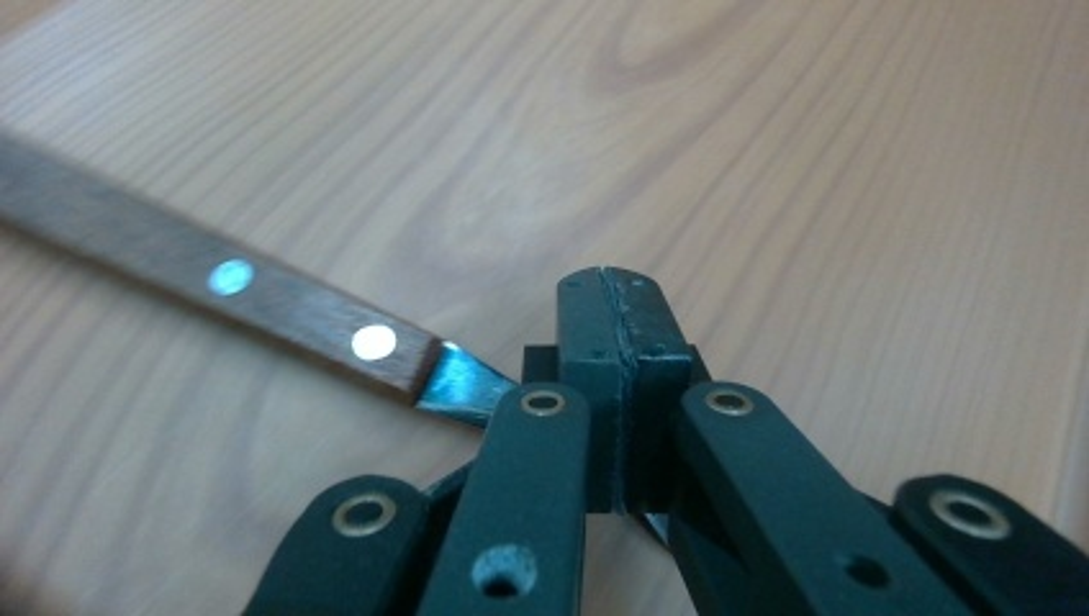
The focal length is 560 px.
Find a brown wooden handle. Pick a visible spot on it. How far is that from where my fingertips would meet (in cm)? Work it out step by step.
Where the fingertips would meet: at (594, 318), depth ≈ 11.2 cm
Brown wooden handle: at (57, 201), depth ≈ 10.4 cm
Ahead = object depth − fingertip depth = 10.4 − 11.2 = -0.8 cm
Right of the fingertips ≈ -10.2 cm
Down from the fingertips ≈ -2.2 cm
Total distance = √(ahead² + right² + down²) = √((-0.8)² + (-10.2)² + (-2.2)²) = 10.5 cm
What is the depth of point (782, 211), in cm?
13.7
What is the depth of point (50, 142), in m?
0.11
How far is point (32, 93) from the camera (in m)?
0.11
